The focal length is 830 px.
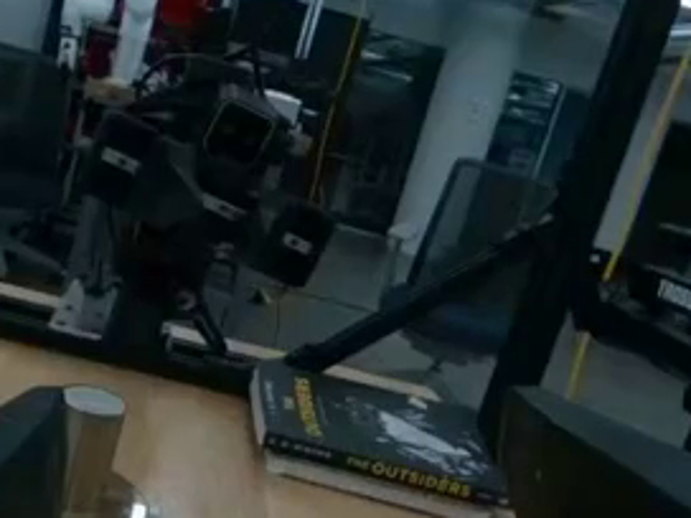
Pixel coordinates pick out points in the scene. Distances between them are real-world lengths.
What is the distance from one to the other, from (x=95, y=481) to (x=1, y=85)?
3.174m

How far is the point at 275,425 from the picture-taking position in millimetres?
607

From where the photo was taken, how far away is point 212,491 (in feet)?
1.743

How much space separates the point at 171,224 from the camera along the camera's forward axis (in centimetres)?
64.0

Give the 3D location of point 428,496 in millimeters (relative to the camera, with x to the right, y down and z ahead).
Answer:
(57, 172, 609)

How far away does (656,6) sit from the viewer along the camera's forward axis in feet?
2.158

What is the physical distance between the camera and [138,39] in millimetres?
2287

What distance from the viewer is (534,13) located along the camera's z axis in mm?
4805

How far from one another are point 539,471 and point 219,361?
654 millimetres

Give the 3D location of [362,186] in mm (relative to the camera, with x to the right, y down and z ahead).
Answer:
(69, -393, 4567)

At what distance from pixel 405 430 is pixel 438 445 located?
0.094ft

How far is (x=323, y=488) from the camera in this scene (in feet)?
1.952

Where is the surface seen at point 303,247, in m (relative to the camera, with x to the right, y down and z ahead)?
(-0.035, -0.009, 0.648)

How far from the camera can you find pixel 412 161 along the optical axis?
15.380ft

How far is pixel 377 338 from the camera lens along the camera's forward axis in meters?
0.742

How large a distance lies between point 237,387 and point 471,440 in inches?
8.04
